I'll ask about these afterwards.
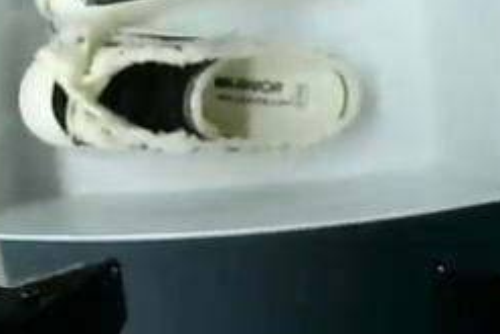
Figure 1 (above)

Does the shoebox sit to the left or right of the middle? Right.
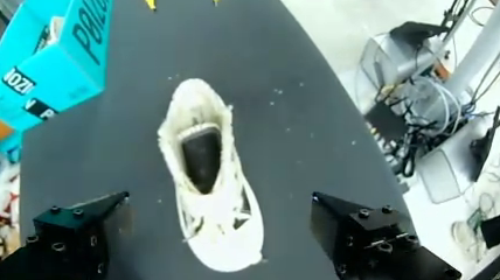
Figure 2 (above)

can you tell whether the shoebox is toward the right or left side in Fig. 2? Left.
